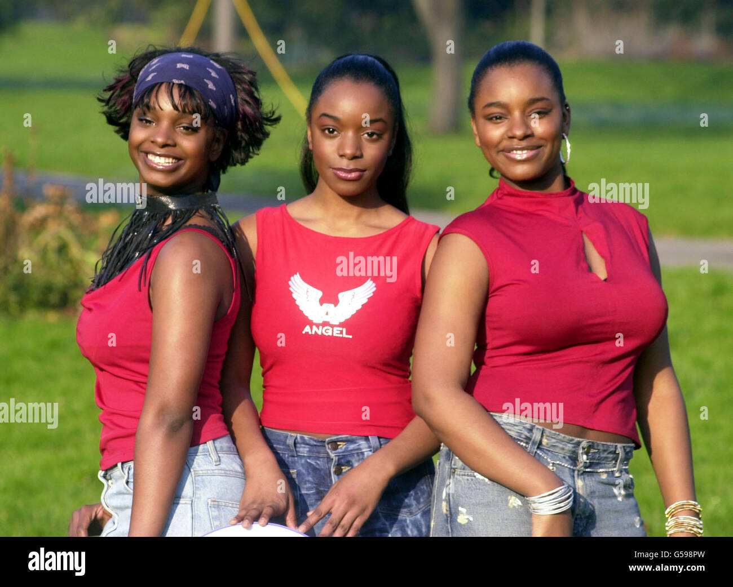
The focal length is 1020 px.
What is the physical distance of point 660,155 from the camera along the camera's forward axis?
22.5 metres

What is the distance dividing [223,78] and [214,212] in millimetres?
386

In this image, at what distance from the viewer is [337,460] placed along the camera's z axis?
2.72m

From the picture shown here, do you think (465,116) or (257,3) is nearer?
(465,116)

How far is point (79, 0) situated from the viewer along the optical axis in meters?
70.3

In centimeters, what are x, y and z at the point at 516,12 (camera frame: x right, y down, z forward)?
(744, -1400, 5069)

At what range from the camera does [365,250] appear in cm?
287

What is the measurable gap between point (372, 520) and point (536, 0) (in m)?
51.1

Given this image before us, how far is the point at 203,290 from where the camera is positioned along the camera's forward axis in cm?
248

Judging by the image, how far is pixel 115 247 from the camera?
2.74 metres

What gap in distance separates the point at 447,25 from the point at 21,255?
2158cm

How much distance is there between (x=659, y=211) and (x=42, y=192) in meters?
9.24

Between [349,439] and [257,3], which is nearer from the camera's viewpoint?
[349,439]

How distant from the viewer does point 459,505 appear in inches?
98.9

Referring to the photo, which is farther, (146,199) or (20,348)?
(20,348)

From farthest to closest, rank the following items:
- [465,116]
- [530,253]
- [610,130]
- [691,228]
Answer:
[465,116], [610,130], [691,228], [530,253]

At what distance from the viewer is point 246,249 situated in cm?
287

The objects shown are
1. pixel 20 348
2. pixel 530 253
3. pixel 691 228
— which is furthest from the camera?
pixel 691 228

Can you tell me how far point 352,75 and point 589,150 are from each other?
844 inches

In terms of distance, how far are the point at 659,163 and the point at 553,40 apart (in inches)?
1518

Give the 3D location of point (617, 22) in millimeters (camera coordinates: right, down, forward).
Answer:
(14021, -15123, 56938)

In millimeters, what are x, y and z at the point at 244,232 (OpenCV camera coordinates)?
(-347, -174, 2900)

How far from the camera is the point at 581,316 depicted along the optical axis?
2.46 m
